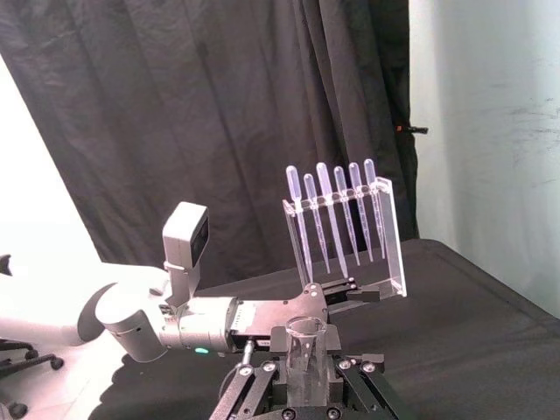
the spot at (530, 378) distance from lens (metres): 0.352
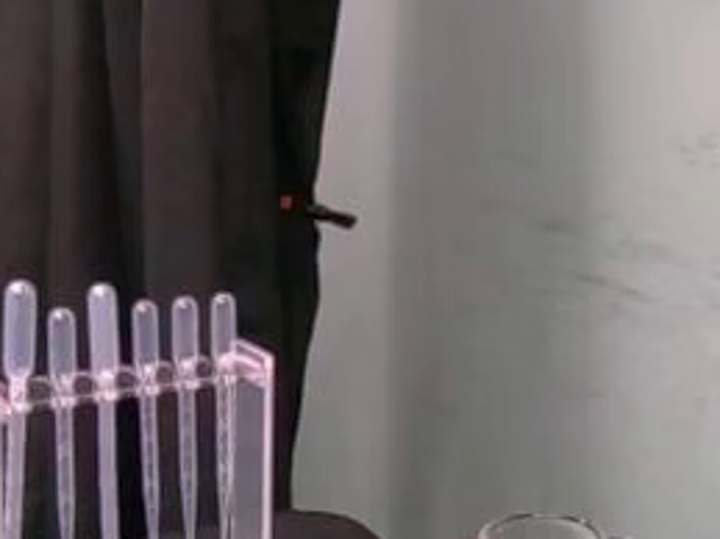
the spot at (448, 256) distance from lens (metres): 1.278
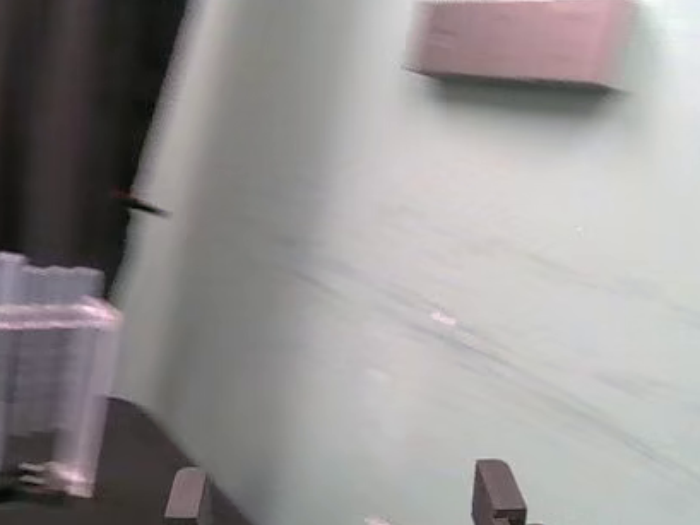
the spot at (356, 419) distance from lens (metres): 1.054
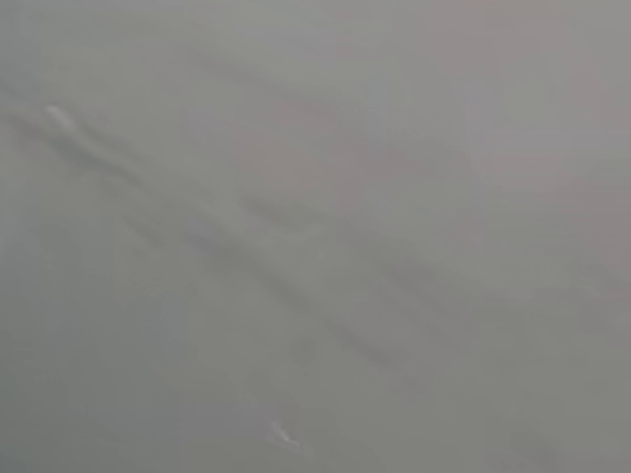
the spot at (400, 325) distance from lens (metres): 0.687
